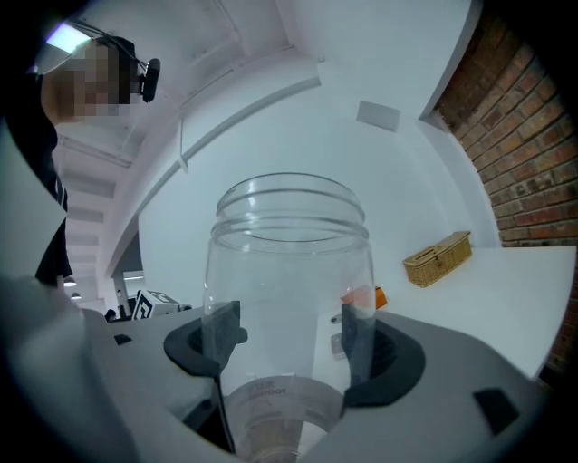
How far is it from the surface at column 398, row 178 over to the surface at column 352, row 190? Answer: 0.251 m.
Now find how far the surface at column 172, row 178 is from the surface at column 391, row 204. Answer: 1.645 m.
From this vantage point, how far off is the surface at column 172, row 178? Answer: 0.986 m.
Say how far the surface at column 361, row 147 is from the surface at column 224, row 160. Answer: 0.850 m.
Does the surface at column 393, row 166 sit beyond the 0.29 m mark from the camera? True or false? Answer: True.
